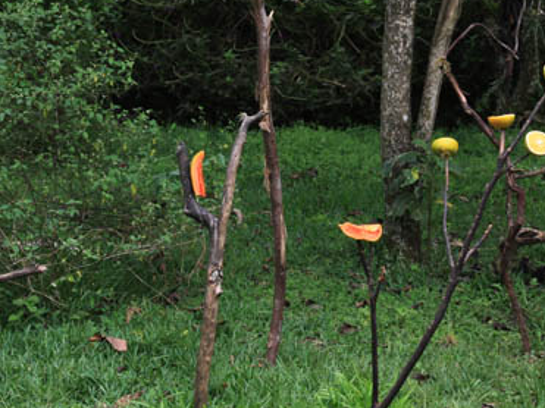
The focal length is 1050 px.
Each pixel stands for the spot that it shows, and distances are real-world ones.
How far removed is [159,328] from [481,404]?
135 cm

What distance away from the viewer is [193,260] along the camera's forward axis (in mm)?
5333

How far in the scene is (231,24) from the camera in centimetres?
933

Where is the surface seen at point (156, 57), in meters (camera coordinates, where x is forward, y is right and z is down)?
(9.25, -1.04, -1.30)

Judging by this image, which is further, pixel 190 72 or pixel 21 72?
pixel 190 72

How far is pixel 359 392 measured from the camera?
3.90m

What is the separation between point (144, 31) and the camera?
9410mm

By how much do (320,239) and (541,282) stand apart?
1238mm

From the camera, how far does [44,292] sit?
15.5 feet

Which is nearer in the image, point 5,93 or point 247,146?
point 5,93

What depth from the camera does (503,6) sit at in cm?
848

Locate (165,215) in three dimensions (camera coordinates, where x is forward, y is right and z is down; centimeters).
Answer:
(508, -52, 5)

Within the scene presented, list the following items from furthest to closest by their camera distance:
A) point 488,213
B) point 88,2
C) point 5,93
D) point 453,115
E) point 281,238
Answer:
point 453,115 > point 88,2 > point 488,213 > point 5,93 > point 281,238

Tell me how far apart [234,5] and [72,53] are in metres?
4.13

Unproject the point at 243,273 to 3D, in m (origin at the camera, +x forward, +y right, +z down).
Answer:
(5.47, -0.16, 0.36)

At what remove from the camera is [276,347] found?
13.9 ft

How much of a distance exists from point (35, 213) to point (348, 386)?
171cm

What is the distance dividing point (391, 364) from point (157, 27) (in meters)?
5.81

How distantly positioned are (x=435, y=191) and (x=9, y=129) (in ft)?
8.20

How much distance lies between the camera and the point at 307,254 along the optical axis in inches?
229

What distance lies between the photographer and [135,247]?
15.8 feet

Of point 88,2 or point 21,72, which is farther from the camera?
point 88,2

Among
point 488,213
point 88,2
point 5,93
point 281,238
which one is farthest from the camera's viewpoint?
point 88,2
